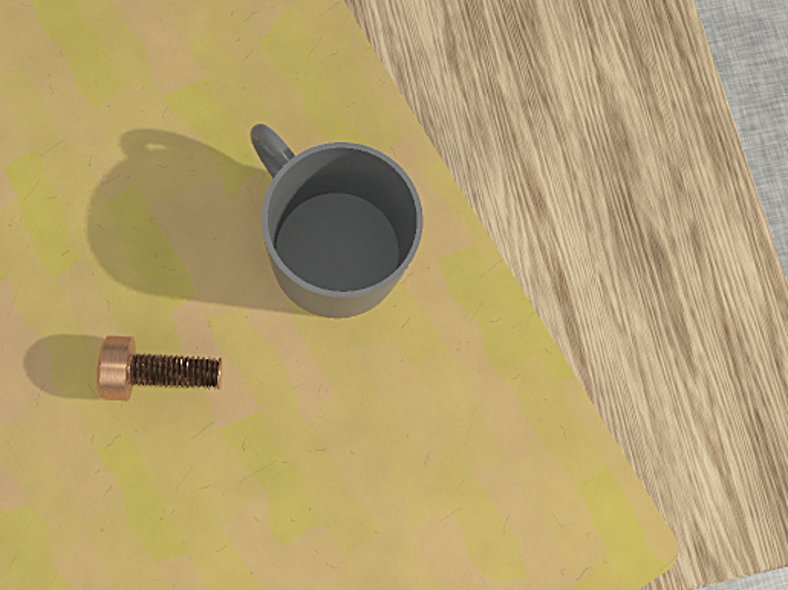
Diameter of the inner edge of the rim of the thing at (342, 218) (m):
0.08
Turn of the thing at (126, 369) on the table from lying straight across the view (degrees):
2
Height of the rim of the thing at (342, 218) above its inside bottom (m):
0.08
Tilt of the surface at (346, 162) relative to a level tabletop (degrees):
88
